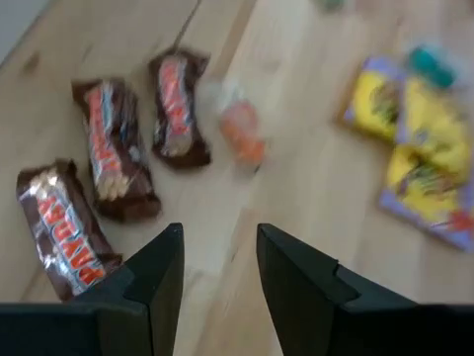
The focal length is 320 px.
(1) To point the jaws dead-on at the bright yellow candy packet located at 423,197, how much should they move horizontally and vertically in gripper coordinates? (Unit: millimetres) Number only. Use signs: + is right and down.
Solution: (159, 35)
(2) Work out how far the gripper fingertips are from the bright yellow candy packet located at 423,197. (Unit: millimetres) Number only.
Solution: 201
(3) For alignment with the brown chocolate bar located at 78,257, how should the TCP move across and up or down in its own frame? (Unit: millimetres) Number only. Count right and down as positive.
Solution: (-70, 39)
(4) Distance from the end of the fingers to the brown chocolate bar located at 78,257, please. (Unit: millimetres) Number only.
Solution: 93
